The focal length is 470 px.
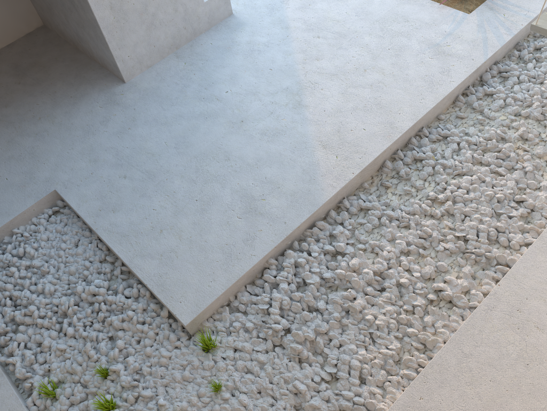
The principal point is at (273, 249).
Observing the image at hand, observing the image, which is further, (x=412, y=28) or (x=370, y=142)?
(x=412, y=28)

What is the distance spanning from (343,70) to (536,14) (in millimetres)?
1250

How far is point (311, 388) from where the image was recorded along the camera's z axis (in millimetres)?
1909

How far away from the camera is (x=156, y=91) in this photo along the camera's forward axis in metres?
2.95

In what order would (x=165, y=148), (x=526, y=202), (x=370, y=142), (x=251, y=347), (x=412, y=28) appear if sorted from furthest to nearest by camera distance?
(x=412, y=28), (x=165, y=148), (x=370, y=142), (x=526, y=202), (x=251, y=347)

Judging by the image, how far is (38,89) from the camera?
3.13 meters

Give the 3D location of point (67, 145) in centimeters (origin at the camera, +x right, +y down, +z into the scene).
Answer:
(-122, -62, 278)

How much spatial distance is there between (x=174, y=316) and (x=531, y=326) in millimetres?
1504

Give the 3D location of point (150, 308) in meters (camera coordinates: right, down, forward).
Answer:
(-0.57, 0.27, 2.21)

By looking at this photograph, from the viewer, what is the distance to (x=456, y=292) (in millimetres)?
2078

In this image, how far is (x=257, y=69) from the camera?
9.68 ft

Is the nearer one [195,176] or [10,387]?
[10,387]

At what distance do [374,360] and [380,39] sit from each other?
80.9 inches

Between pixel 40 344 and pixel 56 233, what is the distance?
63 cm

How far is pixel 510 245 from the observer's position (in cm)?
216

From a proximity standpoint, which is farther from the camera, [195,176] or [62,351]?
[195,176]

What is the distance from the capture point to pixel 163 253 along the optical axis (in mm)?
2265

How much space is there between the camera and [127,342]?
6.98ft

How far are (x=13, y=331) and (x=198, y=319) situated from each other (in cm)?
93

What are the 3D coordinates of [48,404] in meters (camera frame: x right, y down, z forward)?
(-0.96, 0.66, 2.01)

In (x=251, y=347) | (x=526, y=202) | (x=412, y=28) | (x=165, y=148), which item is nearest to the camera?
(x=251, y=347)

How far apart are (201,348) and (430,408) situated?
0.96 m

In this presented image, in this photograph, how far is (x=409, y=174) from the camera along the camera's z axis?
97.9 inches
